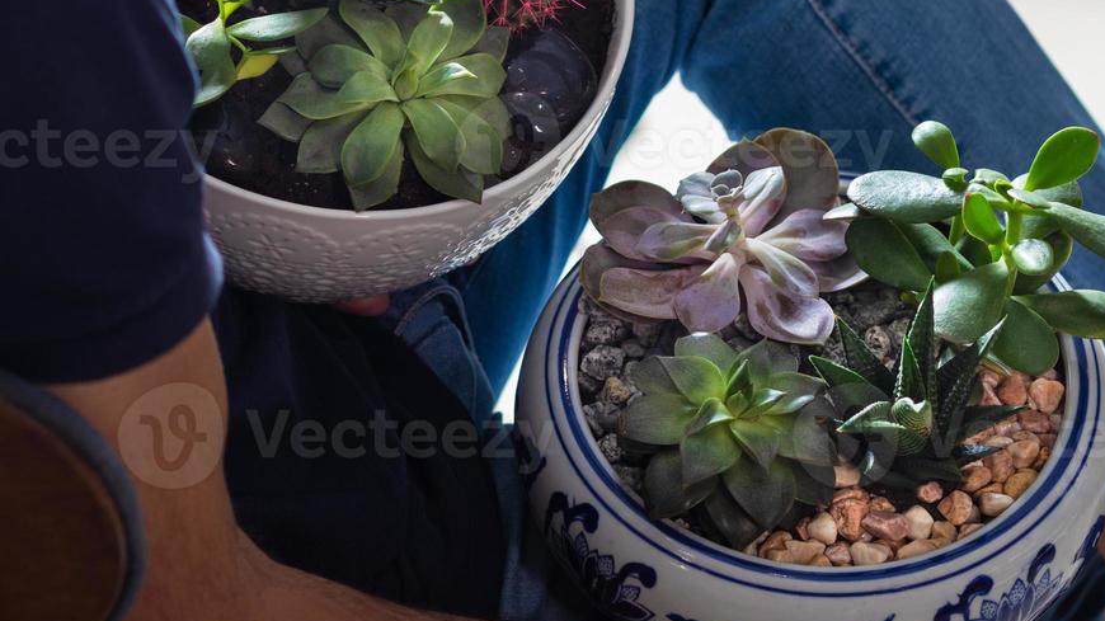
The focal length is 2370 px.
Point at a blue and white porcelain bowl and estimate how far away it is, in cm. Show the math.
Position in the image: (813, 598)
Endpoints: (539, 522), (1077, 568)
Apparent size = sqrt((1077 - 539)^2 + (568 - 522)^2) = 540 px
Physical size ≈ 22.5 cm
Distance = focal length * physical size / apparent size = 2370 * 22.5 / 540 = 98.8 cm
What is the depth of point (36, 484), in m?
0.798
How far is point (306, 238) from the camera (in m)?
0.964
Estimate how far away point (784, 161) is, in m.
1.068
